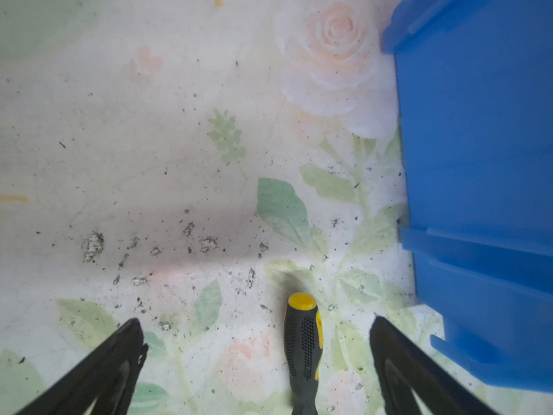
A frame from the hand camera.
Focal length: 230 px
### What distance is the point at (440, 221) from the camera at?
15.8 cm

### Any idea how far the point at (65, 208) is from the point at (440, 221)?
23.5 cm

### distance camera the point at (432, 128)
15.4 cm

### How far are the point at (519, 54) and the point at (414, 38) from each other?
6.9 cm

### For the point at (409, 366) and the point at (519, 54), whose distance to the camera is larger?
The point at (519, 54)

### What's the z-distance of the point at (70, 47) from the camera?
13.0 cm

### Compute the depth of the point at (65, 208) in camera coordinates.
13.2 cm

### How far from the camera would you say the point at (414, 38) is?
15.8 cm

